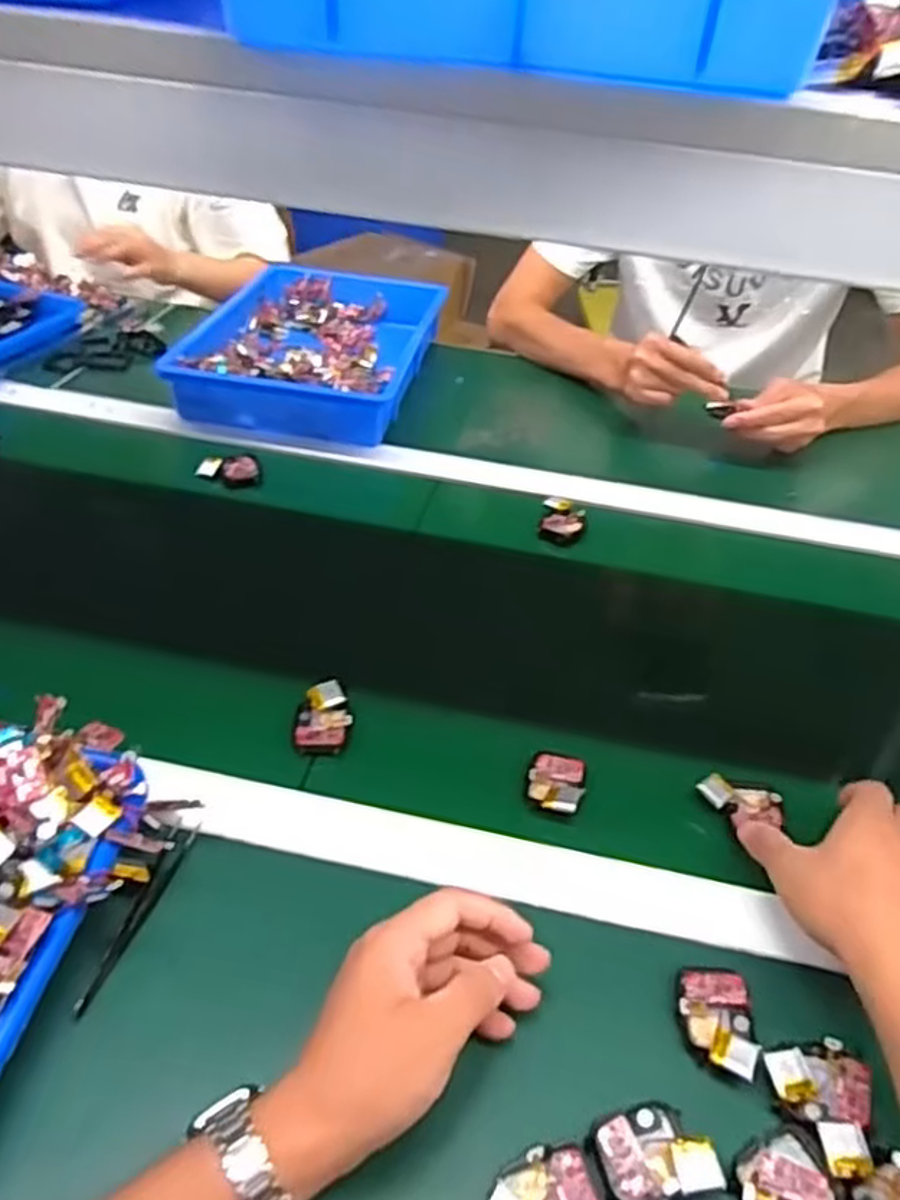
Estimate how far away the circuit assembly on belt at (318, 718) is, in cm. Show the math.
Edges: (324, 681), (324, 756)
Actual size: about 5.2 cm
Apparent size = 756 - 681 = 75 px
Focal length: about 860 px
Distance = focal length * actual size / apparent size = 860 * 5.2 / 75 = 59.6 cm
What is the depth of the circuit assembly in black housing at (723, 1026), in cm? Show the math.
Edges: (710, 968), (731, 1078)
Actual size: about 5.8 cm
Apparent size = sqrt((731 - 710)^2 + (1078 - 968)^2) = 112 px
Distance = focal length * actual size / apparent size = 860 * 5.8 / 112 = 44.5 cm
